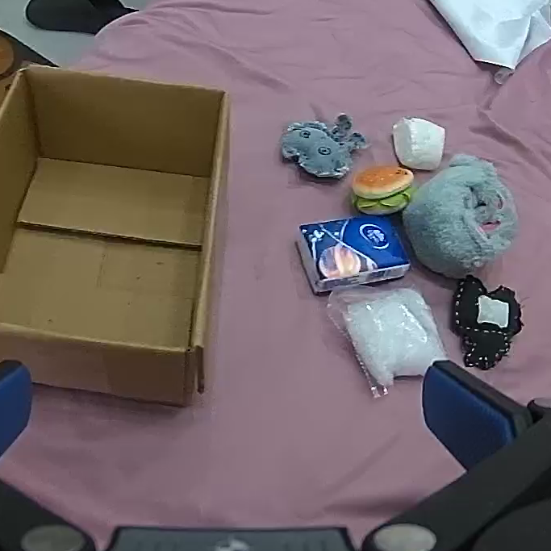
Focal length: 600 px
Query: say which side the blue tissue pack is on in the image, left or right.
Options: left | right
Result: right
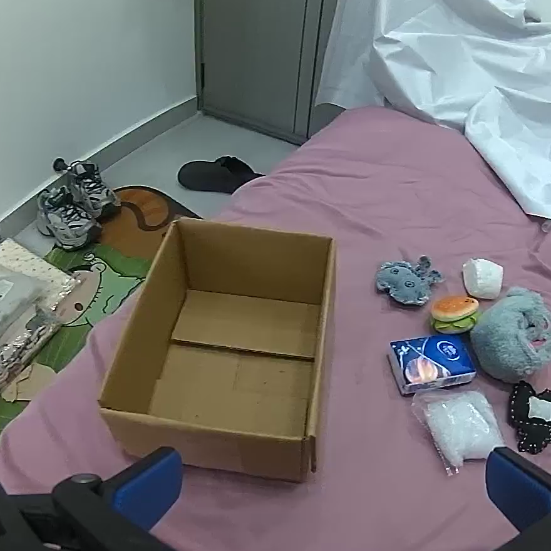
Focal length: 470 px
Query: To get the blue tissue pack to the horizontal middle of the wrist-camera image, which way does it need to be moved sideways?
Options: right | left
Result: left
